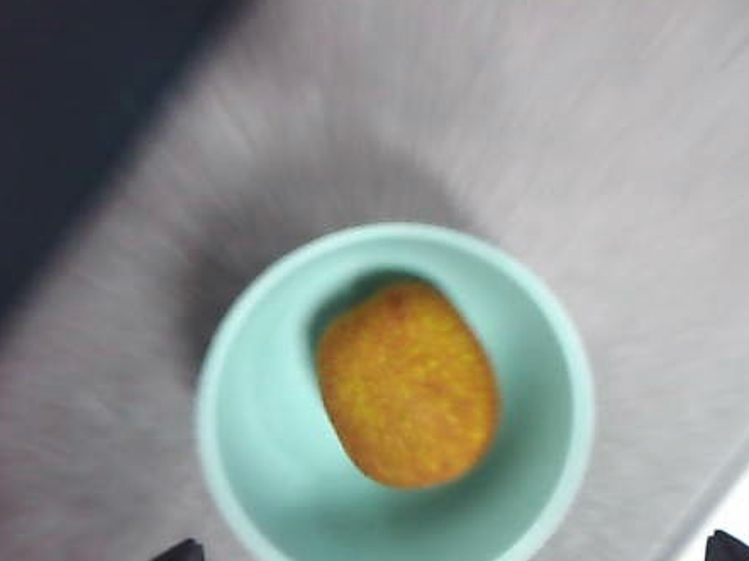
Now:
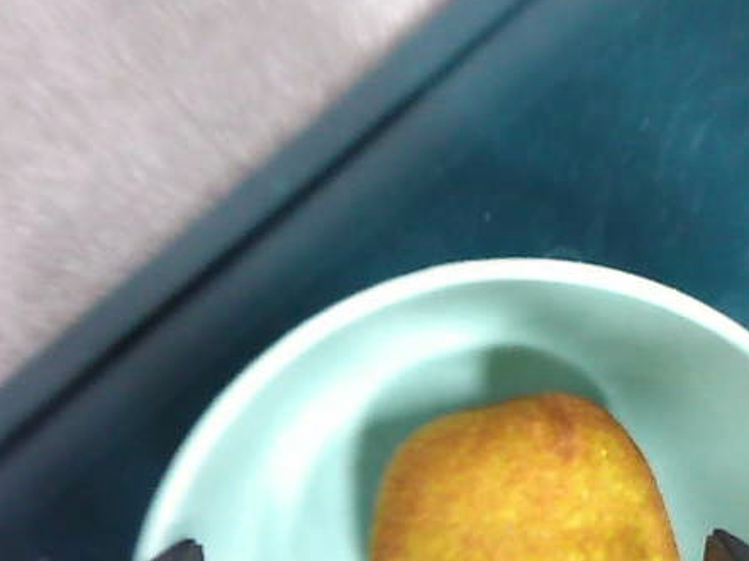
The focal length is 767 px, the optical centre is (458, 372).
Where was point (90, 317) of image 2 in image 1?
out of view
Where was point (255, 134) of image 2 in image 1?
out of view
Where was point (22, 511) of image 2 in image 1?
out of view
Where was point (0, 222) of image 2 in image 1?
out of view
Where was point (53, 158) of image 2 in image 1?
out of view
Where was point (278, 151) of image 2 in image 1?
out of view
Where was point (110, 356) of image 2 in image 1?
out of view
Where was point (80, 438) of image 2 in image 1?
out of view
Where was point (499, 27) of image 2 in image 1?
out of view
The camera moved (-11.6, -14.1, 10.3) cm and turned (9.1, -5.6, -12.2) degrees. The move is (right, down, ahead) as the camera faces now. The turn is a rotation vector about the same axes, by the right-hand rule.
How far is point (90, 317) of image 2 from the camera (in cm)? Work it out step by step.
Match in image 1: out of view, so can't triangulate
Depth ≈ 17.6 cm
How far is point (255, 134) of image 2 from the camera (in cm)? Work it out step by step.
Match in image 1: out of view, so can't triangulate
Depth ≈ 17.7 cm
